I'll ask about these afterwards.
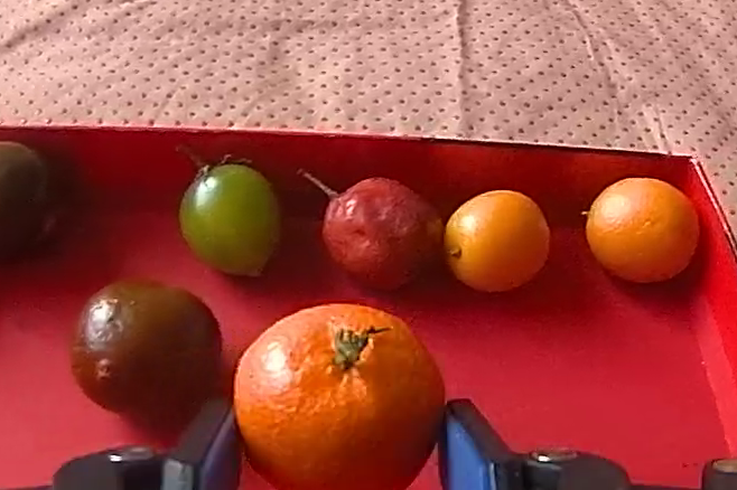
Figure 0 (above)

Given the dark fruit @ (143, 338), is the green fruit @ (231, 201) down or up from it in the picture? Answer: Up
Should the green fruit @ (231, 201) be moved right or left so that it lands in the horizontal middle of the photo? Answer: Right
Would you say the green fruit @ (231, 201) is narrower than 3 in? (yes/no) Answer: Yes
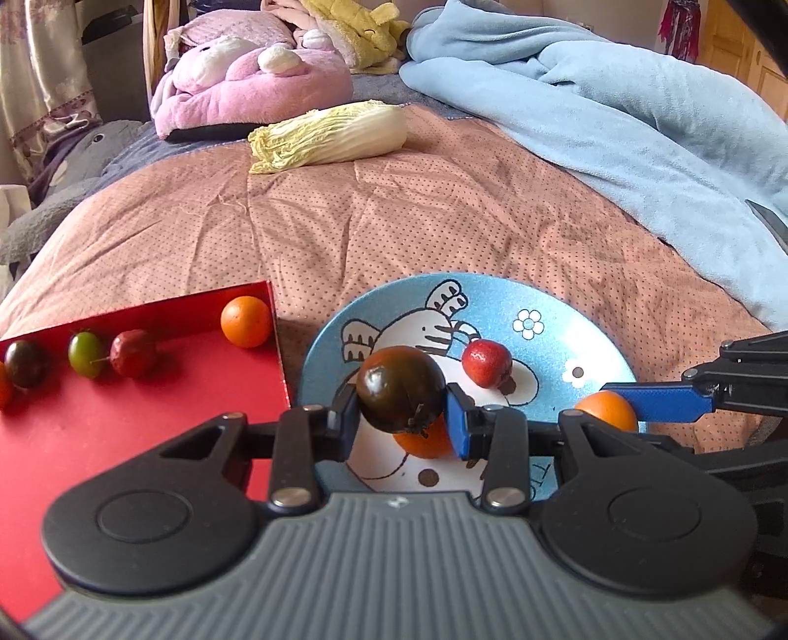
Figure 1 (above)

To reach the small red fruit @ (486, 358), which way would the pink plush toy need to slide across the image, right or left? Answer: Right
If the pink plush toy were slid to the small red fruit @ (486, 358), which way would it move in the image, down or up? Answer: Down
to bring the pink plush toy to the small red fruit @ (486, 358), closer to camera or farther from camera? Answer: Closer
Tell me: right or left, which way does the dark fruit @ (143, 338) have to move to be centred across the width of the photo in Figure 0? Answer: Right
